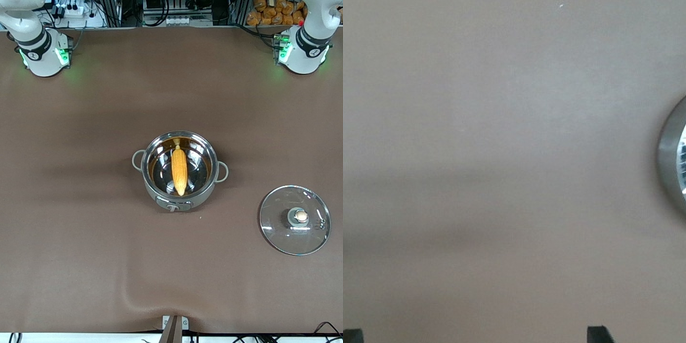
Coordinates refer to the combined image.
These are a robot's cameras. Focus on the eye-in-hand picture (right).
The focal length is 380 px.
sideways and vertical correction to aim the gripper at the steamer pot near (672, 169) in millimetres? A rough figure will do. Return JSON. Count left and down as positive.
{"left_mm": -251, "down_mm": -53}

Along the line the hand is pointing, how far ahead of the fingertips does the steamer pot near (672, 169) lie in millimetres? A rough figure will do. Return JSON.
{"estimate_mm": 367}

